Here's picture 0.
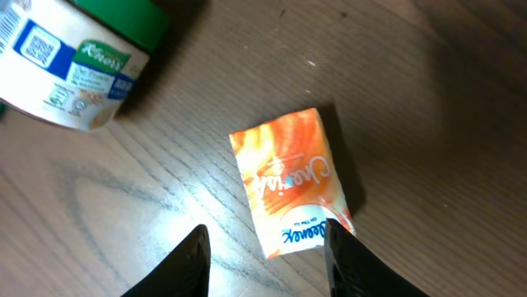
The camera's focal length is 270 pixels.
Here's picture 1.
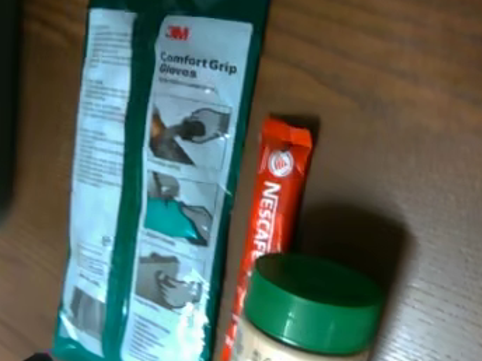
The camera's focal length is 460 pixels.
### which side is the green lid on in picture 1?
right

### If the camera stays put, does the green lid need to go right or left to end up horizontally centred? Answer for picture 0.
right

